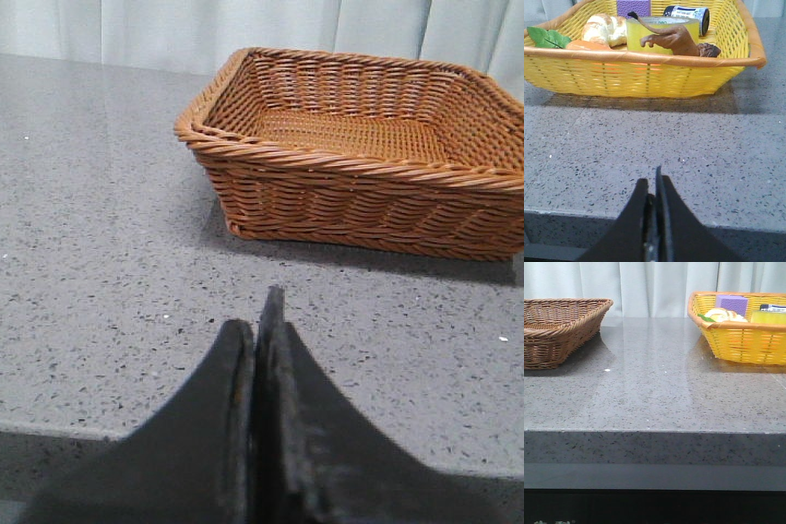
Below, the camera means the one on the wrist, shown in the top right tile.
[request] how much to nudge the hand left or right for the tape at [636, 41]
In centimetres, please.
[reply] left by 2.2 centimetres
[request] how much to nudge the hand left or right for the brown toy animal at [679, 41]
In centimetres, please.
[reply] right by 3.1 centimetres
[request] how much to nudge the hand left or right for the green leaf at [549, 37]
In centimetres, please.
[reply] left by 14.2 centimetres
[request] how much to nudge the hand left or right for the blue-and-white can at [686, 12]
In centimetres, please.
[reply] right by 6.1 centimetres
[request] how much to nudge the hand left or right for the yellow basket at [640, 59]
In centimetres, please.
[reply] left by 1.2 centimetres
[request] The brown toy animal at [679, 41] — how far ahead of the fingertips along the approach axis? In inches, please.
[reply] 9.0 inches
